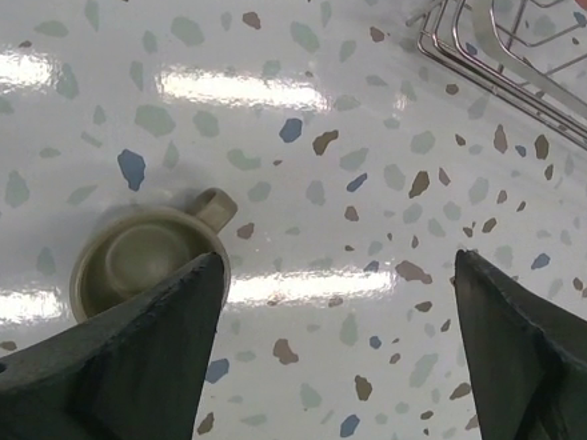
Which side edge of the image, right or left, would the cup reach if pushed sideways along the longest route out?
right
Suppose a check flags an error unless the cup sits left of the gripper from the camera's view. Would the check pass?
yes
